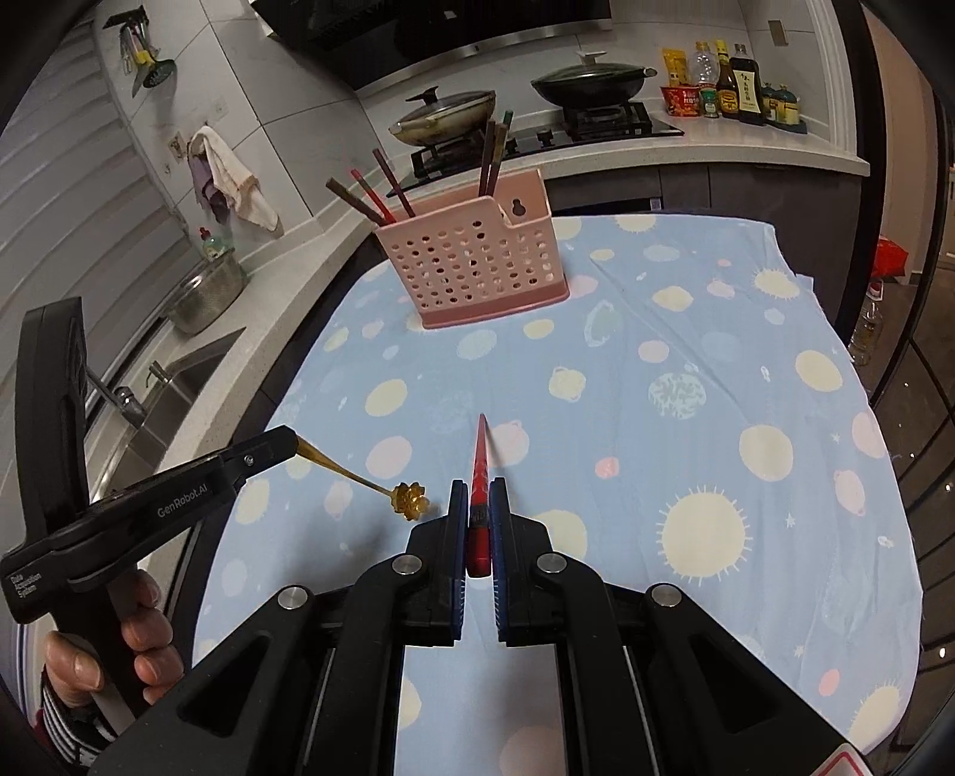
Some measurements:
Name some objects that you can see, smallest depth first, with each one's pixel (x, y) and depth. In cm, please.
- pink plastic basket: [464, 256], 37.3 cm
- white towel: [240, 188], 67.3 cm
- metal pot: [212, 286], 69.7 cm
- gas stove: [629, 120], 70.0 cm
- metal pot: [443, 119], 73.5 cm

